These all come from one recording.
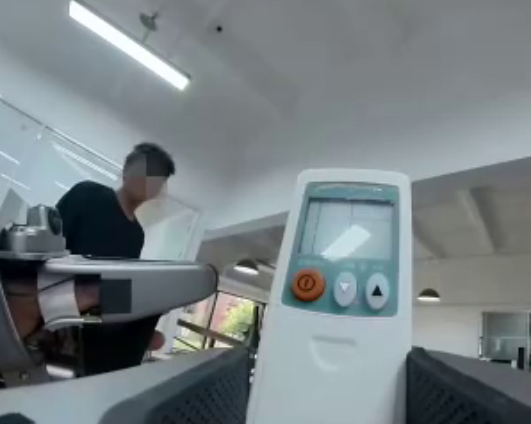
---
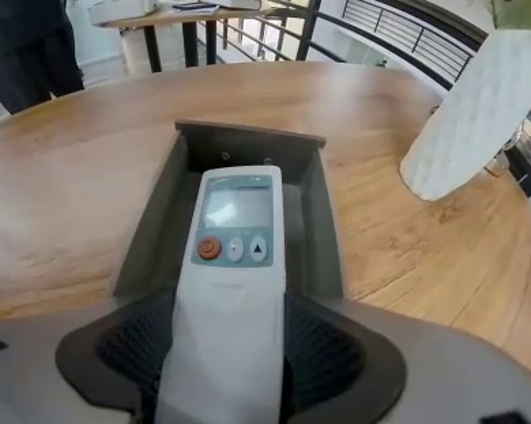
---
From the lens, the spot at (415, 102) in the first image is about 173cm away.
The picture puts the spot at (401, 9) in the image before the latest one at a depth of 185cm.
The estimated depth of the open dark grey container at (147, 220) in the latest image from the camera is 11cm.
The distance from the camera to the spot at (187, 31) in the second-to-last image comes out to 268cm.
